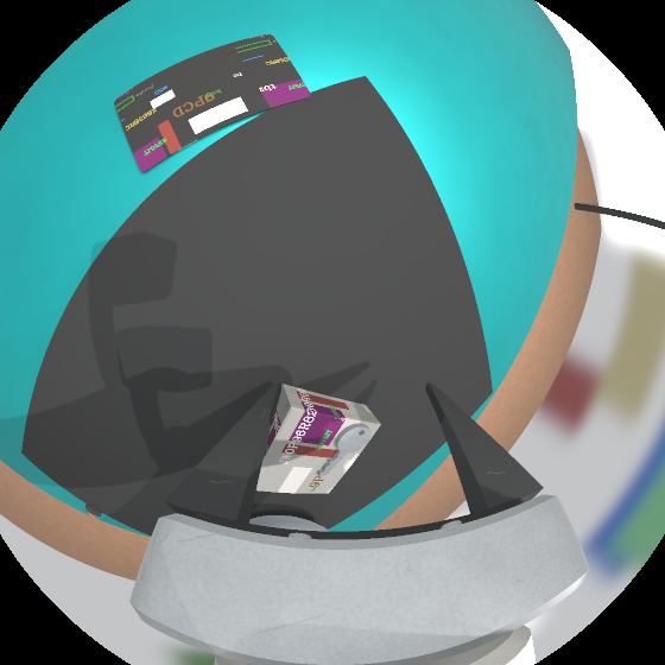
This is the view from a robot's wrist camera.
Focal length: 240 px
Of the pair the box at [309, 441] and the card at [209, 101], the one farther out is the box.
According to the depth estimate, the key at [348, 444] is 12.7cm from the camera.
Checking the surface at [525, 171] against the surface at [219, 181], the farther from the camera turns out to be the surface at [525, 171].
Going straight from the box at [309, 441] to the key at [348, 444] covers 2.3cm.
